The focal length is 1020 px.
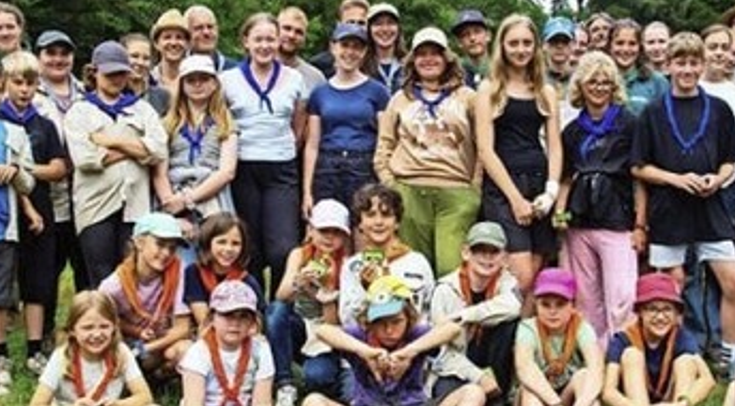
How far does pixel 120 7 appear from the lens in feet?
94.1

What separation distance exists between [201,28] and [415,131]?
2424mm

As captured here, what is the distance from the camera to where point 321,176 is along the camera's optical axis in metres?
7.05

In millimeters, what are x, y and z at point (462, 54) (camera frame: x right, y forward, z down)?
(785, 8304, -1224)

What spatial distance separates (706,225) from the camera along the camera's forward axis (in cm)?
630

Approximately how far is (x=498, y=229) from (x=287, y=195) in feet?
5.84

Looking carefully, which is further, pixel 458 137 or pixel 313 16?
pixel 313 16

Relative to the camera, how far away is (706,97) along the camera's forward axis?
21.0ft

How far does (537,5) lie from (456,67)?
3880 centimetres

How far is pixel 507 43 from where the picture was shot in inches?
252

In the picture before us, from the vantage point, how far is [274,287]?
7496mm

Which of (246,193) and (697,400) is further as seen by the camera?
(246,193)

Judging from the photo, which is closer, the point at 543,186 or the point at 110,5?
the point at 543,186

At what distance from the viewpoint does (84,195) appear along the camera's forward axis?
22.8 ft

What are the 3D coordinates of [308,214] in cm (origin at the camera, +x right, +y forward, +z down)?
(-39, 699, 8)

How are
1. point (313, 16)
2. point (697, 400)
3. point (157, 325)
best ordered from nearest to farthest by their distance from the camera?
point (697, 400) → point (157, 325) → point (313, 16)

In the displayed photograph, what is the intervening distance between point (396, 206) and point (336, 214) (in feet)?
1.26

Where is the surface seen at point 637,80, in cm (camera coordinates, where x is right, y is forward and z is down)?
(211, 777, -96)

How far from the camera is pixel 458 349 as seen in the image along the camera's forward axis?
233 inches

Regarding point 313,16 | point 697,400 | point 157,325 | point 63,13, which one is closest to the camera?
point 697,400

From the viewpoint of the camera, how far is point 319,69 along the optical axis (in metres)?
8.35

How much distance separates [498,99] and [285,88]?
1604 mm

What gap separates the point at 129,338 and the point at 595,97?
3304 millimetres
